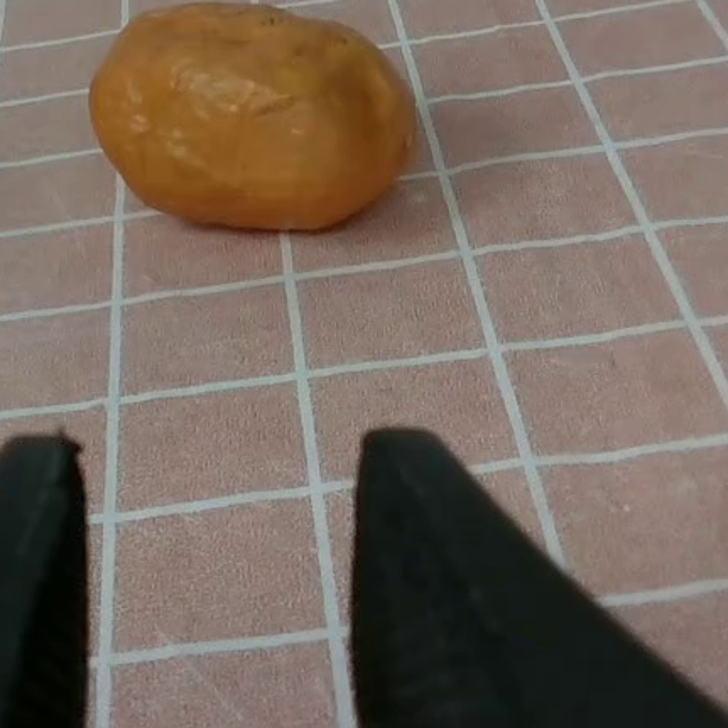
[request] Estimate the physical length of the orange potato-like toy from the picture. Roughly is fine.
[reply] ~9 cm
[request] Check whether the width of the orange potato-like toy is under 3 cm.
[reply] no
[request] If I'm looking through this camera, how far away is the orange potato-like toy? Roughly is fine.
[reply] ~41 cm
